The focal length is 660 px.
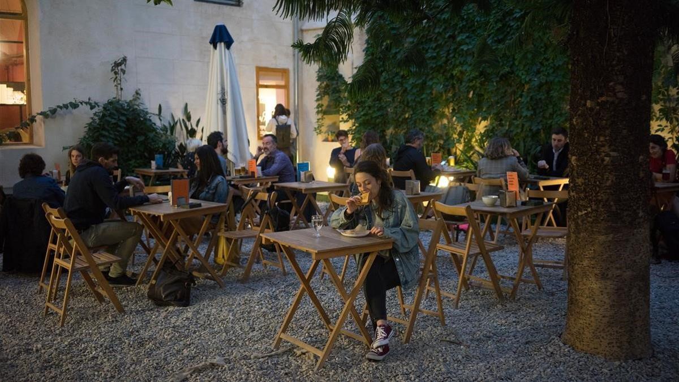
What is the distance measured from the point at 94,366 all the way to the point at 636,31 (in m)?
3.75

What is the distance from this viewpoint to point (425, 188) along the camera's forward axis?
733cm

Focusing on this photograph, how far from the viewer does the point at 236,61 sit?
43.0 ft

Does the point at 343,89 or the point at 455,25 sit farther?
the point at 455,25

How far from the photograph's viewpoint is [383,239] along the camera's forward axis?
4.07 metres

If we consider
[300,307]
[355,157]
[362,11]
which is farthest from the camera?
[355,157]

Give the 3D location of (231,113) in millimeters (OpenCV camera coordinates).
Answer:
(-1653, -1183, 10047)

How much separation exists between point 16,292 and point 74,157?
5.18ft

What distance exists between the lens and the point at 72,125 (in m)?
11.5

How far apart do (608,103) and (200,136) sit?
10.2 metres

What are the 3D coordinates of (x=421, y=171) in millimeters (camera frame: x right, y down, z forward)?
(997, -242, 8031)

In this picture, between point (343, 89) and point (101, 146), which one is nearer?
point (343, 89)

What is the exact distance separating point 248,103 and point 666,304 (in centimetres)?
970

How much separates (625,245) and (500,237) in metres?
4.40

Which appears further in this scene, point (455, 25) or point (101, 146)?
point (455, 25)

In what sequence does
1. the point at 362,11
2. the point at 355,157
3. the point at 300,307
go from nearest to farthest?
the point at 362,11, the point at 300,307, the point at 355,157

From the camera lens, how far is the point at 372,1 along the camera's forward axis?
11.4ft

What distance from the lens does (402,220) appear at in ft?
14.2

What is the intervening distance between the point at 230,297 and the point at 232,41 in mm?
5664

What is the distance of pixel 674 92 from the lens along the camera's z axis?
8.84 meters

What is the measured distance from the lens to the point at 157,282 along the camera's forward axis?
543 centimetres

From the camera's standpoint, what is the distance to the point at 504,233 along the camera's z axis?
26.9 feet

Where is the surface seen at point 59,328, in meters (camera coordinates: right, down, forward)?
(-2.09, 1.03, 4.91)
